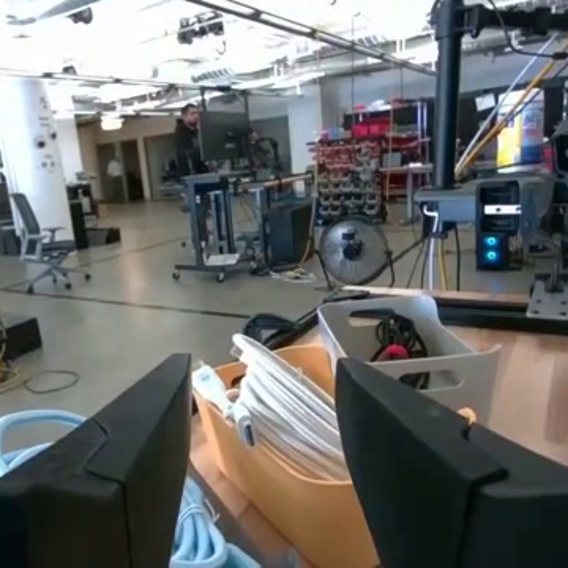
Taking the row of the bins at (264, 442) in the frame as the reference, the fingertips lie above it.
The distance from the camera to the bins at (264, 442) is 14.3 in.
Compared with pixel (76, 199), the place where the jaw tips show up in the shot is lower.
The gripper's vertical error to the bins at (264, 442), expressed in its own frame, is 6.8 in down.
